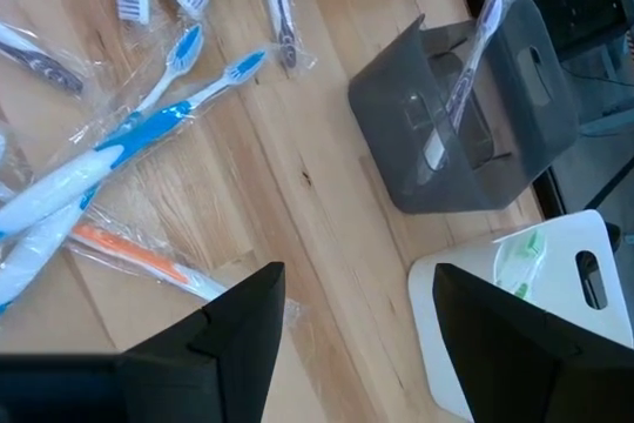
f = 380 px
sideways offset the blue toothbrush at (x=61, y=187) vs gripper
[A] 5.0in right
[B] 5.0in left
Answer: B
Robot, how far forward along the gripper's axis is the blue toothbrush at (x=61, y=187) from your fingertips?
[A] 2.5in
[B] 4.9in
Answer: A
